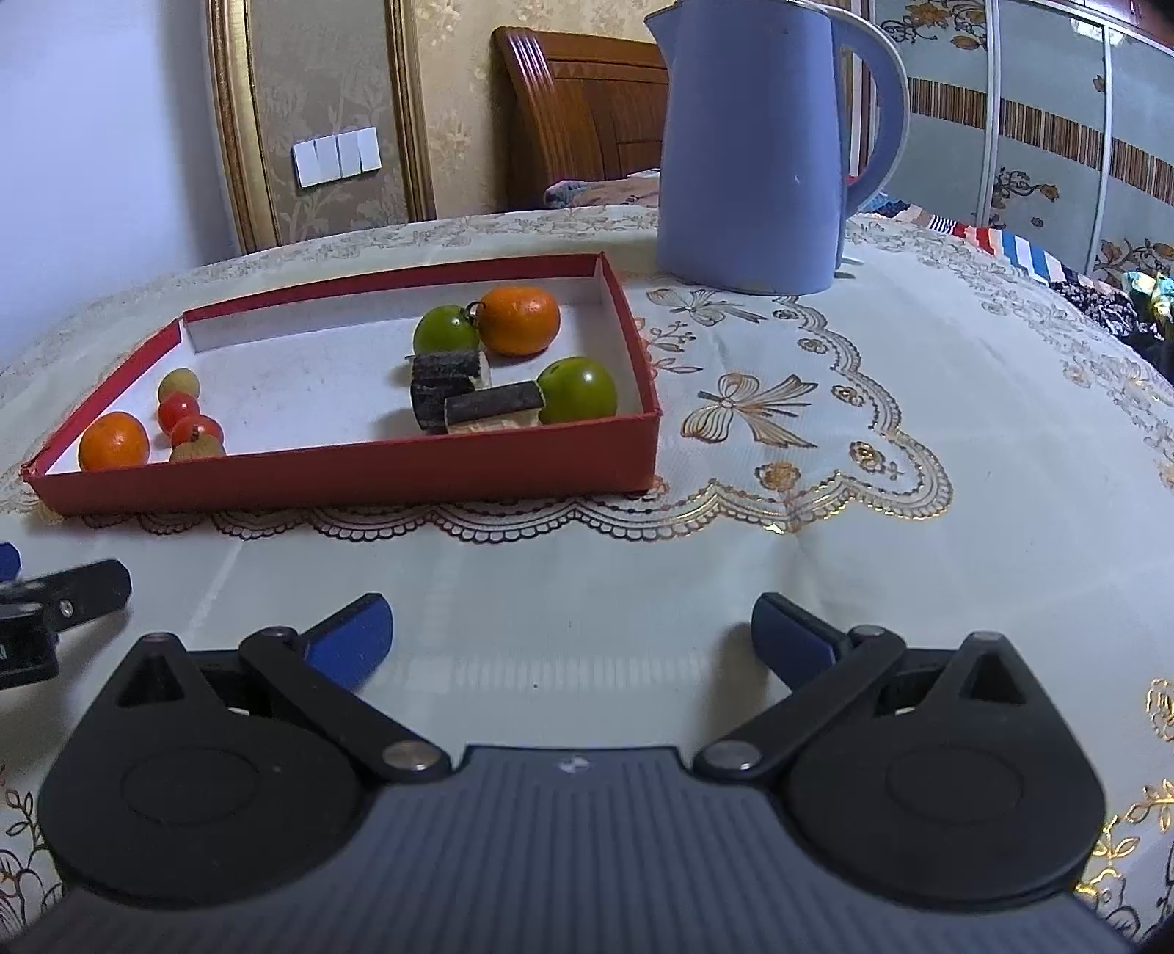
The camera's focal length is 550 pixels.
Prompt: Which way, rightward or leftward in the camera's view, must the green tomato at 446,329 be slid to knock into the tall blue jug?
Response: Rightward.

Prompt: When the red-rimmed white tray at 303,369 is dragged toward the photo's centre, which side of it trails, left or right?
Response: Left.

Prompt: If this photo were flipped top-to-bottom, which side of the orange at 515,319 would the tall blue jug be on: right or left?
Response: Right.

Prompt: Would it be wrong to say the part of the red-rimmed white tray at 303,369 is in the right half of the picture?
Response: Yes.

